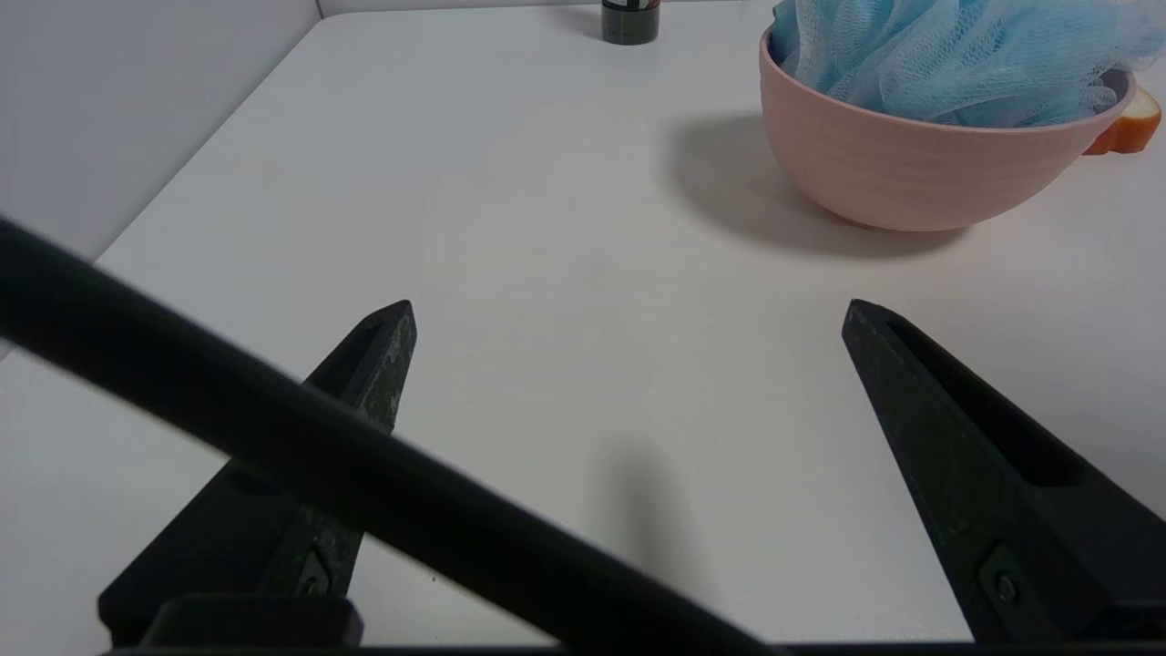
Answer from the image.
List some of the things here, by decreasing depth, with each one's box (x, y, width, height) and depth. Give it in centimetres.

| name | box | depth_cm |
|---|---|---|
| bread slice | [1084, 87, 78, 68] | 31.8 |
| pink bowl | [760, 32, 376, 199] | 23.3 |

